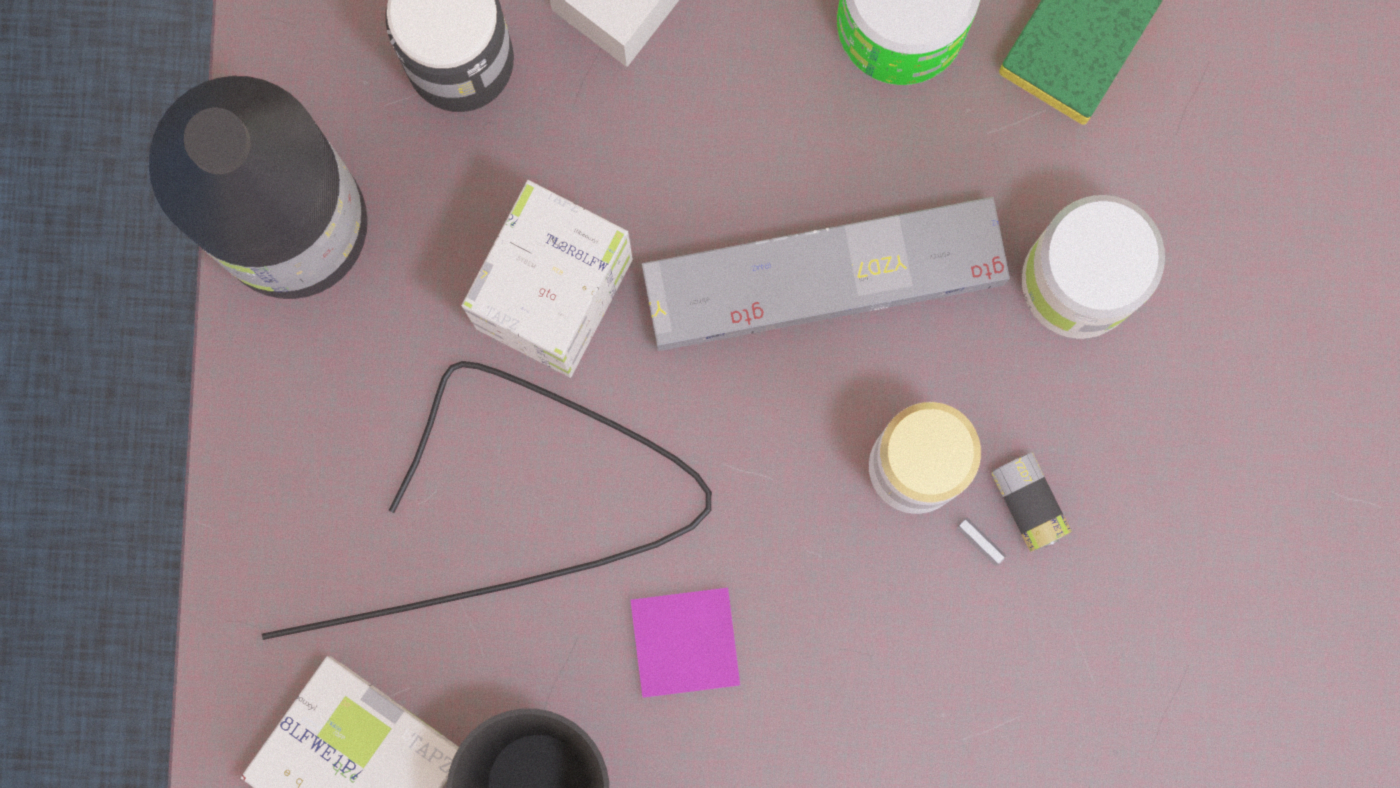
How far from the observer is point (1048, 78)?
198.1 centimetres

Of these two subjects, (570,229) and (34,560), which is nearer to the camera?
(570,229)

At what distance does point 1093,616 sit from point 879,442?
18.9 centimetres

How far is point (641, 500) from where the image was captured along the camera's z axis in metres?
1.993

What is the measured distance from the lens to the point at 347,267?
1.989m

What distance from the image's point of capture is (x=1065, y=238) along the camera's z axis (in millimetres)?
1882

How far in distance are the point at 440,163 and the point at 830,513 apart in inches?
11.69

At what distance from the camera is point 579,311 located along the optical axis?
73.70 inches

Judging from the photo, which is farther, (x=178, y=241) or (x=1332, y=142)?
(x=178, y=241)

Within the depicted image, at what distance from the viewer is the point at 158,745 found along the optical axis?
262.4 cm

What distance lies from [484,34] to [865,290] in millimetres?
265

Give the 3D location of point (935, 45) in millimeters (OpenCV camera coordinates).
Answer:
(127, -188, 1905)

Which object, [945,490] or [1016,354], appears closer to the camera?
[945,490]

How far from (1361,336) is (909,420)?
11.86 inches

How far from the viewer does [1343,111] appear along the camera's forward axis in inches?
79.16

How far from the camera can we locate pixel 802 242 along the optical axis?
1.968 m

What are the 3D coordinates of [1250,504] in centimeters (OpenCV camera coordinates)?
(31.0, 6.2, 199.3)

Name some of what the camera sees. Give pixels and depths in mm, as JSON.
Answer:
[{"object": "battery", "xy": [1031, 502], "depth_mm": 1967}, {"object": "tile", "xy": [685, 642], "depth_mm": 1982}]
